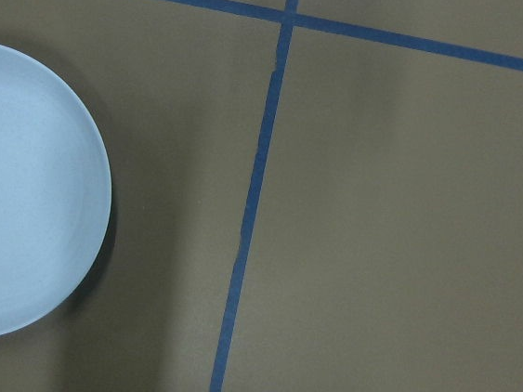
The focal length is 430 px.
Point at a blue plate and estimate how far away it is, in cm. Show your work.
Pixel: (15, 188)
Edge pixels: (31, 58), (31, 323)
Apparent size = 323 - 58 = 265 px
Actual size ≈ 20.6 cm
Depth = focal length · actual size / apparent size = 430 · 20.6 / 265 = 33.4 cm
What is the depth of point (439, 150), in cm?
35.7
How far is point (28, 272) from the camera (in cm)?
35.2
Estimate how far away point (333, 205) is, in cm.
35.7
